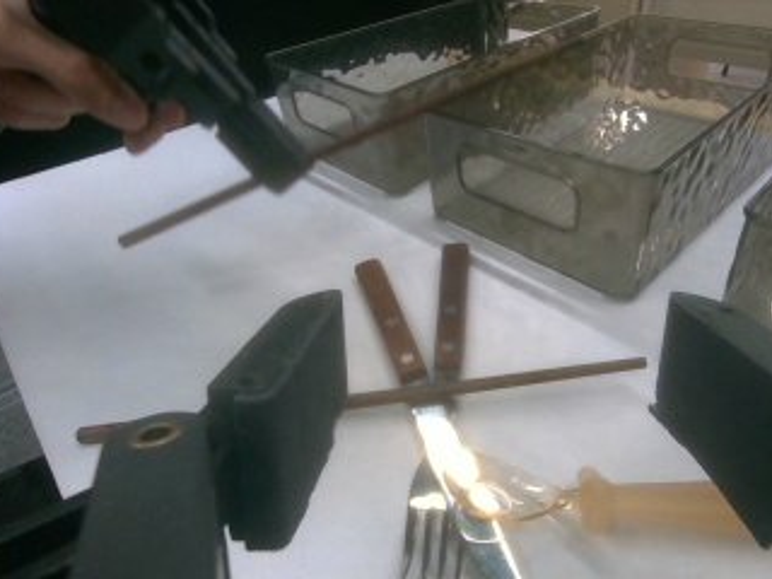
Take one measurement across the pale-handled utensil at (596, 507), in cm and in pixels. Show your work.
Actual span ≈ 1.9 cm
Endpoints: (594, 531), (601, 476)
Span in pixels = √((601 − 594)² + (531 − 476)²) = 55 px
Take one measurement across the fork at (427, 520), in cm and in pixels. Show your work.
Actual span ≈ 1.8 cm
Endpoints: (407, 519), (455, 522)
Span in pixels = √((455 − 407)² + (522 − 519)²) = 48 px
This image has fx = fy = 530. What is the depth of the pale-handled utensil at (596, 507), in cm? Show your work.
Depth = focal length × actual span / span in pixels = 530 × 1.9 / 55 = 18.3 cm
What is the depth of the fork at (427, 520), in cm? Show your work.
Depth = focal length × actual span / span in pixels = 530 × 1.8 / 48 = 19.9 cm
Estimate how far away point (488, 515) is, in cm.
19.2
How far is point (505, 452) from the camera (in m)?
0.215
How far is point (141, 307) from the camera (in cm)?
30.6
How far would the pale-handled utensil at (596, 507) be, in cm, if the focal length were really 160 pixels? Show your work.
Depth = focal length × actual span / span in pixels = 160 × 1.9 / 55 = 5.5 cm
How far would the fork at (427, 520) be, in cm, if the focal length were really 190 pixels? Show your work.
Depth = focal length × actual span / span in pixels = 190 × 1.8 / 48 = 7.1 cm
